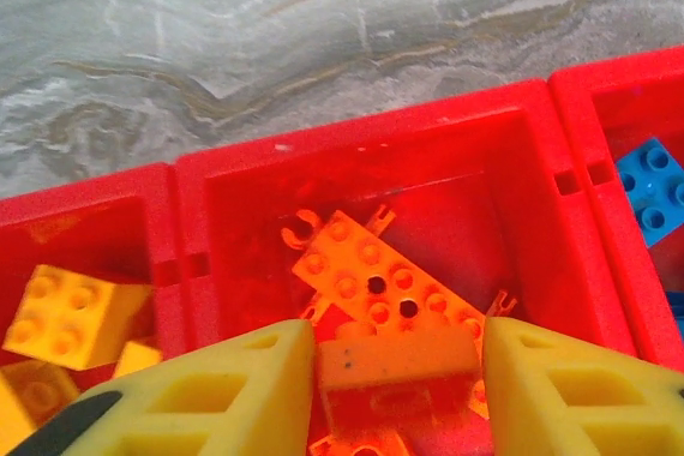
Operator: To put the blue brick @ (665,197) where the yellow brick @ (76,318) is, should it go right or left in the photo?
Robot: Left
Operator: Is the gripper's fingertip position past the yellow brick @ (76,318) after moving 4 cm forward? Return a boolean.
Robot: False
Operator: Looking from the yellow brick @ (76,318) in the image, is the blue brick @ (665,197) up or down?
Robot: Up
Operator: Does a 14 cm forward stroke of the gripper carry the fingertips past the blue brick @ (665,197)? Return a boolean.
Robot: True
